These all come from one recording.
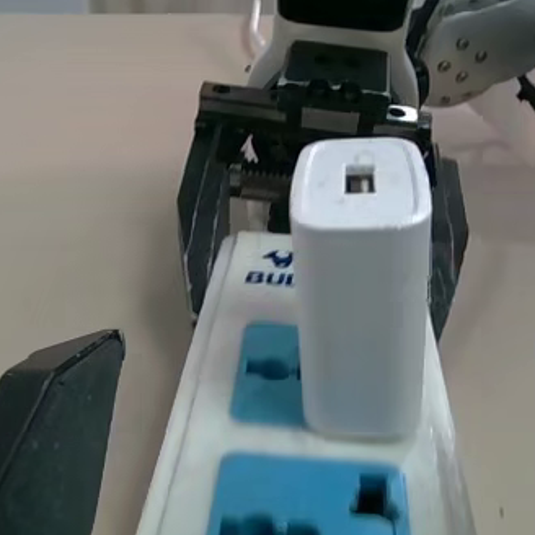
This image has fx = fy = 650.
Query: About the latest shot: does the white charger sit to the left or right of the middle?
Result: right
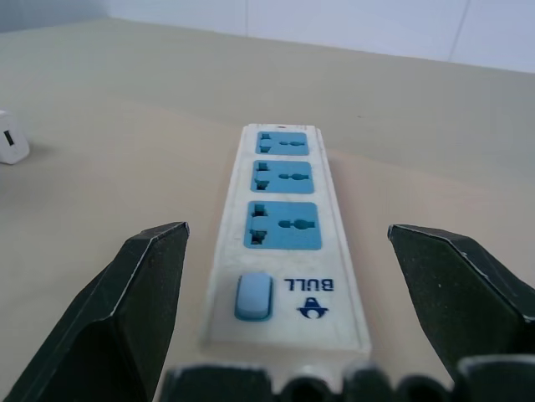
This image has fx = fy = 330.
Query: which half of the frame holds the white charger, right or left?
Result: left
